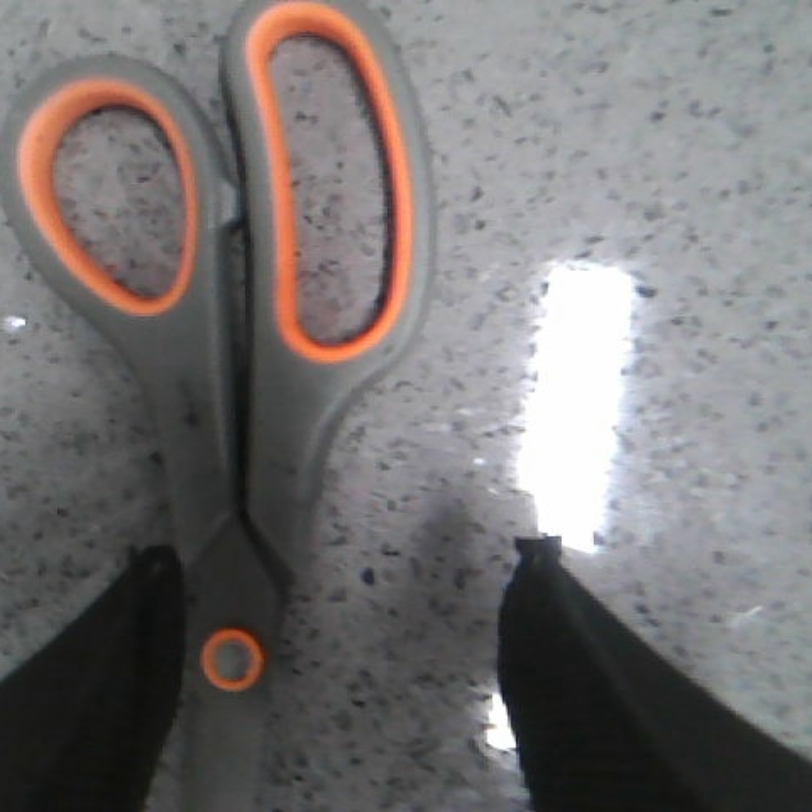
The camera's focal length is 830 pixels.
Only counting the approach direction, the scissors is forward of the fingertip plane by three centimetres.
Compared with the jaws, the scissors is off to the left.
